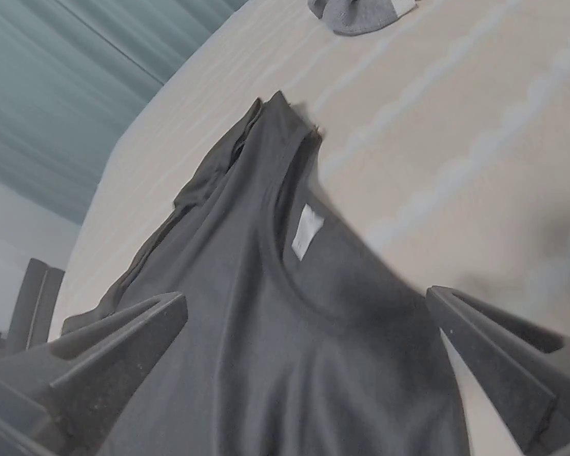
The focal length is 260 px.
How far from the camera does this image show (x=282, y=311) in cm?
17.5

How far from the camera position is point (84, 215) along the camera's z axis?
2.038m

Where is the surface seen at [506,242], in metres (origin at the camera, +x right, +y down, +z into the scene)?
(0.107, 0.013, 0.107)

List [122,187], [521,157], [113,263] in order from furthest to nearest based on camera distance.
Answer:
[122,187] → [113,263] → [521,157]

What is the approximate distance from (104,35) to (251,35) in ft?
3.851

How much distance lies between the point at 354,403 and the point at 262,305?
88mm

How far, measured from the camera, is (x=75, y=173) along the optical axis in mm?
1674

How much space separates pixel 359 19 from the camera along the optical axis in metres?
0.225

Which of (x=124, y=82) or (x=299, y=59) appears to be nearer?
(x=299, y=59)

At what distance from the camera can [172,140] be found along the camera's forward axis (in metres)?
0.501

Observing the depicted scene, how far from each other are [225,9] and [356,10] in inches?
48.71

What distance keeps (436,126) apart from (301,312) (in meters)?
0.147

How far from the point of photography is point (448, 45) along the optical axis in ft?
0.509

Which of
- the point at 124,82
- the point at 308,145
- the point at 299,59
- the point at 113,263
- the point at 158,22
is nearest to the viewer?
the point at 308,145

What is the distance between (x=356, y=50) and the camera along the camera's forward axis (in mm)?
227

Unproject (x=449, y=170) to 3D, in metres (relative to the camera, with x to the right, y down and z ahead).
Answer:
(0.096, -0.030, 0.136)

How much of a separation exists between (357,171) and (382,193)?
1.11 inches

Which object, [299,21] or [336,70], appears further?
[299,21]

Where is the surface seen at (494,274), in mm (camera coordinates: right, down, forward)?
(99, 27, 107)

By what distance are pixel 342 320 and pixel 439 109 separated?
149mm

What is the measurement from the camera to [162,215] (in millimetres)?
372

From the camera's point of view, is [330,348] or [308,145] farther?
[308,145]

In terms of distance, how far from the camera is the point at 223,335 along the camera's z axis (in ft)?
0.623
